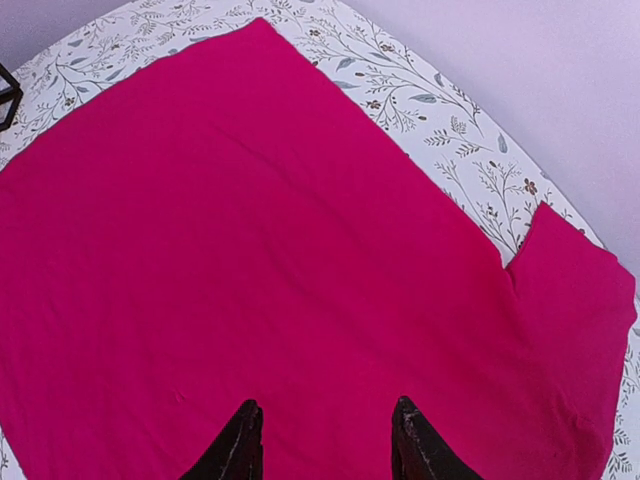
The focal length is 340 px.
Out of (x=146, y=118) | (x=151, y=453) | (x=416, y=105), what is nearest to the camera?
(x=151, y=453)

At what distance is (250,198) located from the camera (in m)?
0.278

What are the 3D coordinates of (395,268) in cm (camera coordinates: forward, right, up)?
(26.3, 5.8, -2.4)

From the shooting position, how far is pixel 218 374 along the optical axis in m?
0.223

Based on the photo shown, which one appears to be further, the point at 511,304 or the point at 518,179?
the point at 518,179

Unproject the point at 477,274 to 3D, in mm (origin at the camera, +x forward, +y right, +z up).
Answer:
(265, 131, -30)

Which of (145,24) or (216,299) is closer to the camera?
(216,299)

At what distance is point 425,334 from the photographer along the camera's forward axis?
0.244 meters

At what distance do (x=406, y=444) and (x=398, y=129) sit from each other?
0.300 metres

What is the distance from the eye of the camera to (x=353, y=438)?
0.212 meters

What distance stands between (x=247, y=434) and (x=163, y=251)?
214mm

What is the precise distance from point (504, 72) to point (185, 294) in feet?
1.263

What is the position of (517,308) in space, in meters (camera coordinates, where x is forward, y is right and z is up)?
(0.255, 0.167, -0.060)

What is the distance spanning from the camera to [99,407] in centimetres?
20.2

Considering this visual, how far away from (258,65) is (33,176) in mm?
280

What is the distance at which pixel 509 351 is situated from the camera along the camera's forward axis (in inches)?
9.49

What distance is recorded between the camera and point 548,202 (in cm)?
30.6

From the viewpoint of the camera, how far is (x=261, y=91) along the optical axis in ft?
1.071

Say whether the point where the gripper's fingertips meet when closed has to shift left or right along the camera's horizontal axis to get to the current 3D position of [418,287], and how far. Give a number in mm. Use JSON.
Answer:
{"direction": "right", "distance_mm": 74}

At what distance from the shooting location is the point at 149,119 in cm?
30.5

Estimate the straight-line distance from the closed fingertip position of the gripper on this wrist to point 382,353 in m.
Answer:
0.153

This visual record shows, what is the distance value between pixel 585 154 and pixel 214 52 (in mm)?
432

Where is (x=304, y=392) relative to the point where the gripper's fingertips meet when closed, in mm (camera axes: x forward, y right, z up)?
(130, -13, -56)

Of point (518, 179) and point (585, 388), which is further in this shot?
point (518, 179)

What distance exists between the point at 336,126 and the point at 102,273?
0.817 feet

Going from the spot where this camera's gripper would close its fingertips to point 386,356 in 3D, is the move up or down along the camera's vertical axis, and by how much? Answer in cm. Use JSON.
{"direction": "down", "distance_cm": 3.4}

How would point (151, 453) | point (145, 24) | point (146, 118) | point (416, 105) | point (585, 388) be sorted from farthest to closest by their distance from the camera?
point (145, 24) → point (416, 105) → point (146, 118) → point (585, 388) → point (151, 453)
